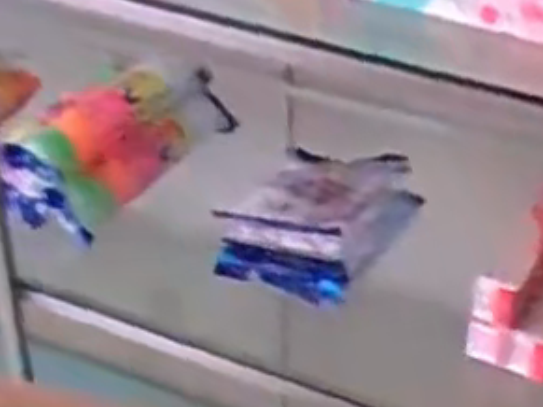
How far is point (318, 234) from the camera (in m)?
0.802
